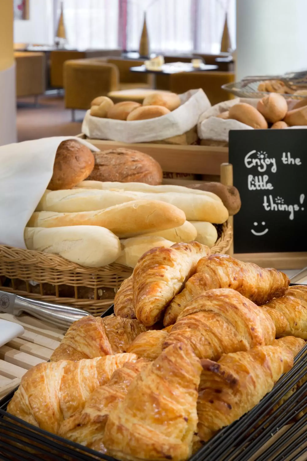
Comparing how far the paper liner in basket at (150, 125) and pixel (217, 215) are from the camera, the nearer is pixel (217, 215).
Of the croissant at (61, 388) and pixel (3, 377), the one with the larger depth is pixel (3, 377).
Relative to the camera, the round brown bun at (126, 167) sits at a depth of 1.5 m.
Seen from the camera, the baguette at (117, 197) lies at a depth of 1.3 m.
Of pixel (72, 203) and pixel (99, 378), the one nearer the lens is pixel (99, 378).
Straight-line distance, the croissant at (61, 388) to the baguette at (117, 197): 0.5 m.
